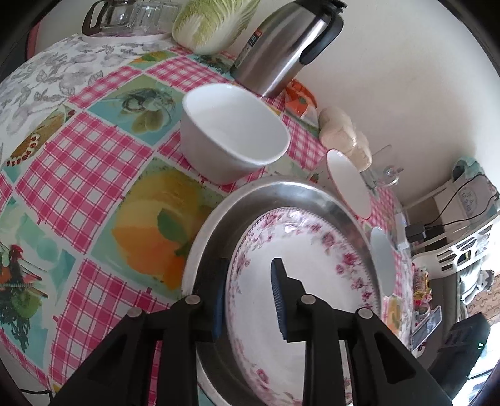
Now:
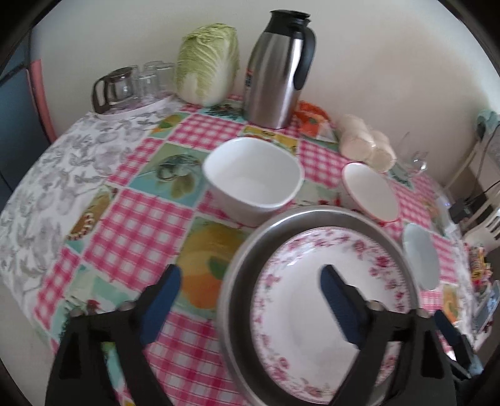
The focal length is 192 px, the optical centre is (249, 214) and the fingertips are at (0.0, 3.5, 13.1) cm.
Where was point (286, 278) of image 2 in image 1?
[253, 262]
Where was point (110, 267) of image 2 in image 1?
[41, 204]
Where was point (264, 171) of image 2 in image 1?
[249, 126]
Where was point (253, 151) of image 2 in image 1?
[243, 102]
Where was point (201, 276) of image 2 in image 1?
[146, 231]
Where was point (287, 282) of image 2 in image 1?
[254, 268]
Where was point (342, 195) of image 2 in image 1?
[320, 178]
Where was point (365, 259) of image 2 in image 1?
[332, 254]
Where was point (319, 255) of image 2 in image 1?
[285, 244]
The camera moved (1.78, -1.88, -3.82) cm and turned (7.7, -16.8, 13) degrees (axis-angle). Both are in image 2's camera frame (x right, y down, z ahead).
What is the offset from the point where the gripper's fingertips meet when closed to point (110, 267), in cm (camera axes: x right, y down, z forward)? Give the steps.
Same point in image 1: (41, 204)
Lens distortion: too large to triangulate
Depth: about 17.8 cm
Right of the camera: about -16.5 cm
Down from the camera: about 6.3 cm
From the fingertips = (right, down, depth) - fingertips = (-16.5, 6.3, 17.8) - (0.0, 3.5, 13.1) = (-16.5, 2.8, 4.7) cm
Would the fingertips close on that exact spot? no
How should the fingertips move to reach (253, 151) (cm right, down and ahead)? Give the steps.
Same point in image 1: (243, 102)
Lens distortion: too large to triangulate
Depth: about 25.4 cm
Right of the camera: about 0.6 cm
Down from the camera: about -8.8 cm
From the fingertips = (right, down, depth) - fingertips = (0.6, -8.8, 25.4) - (0.0, 3.5, 13.1) = (0.6, -12.3, 12.3) cm
Would the fingertips close on that exact spot? no
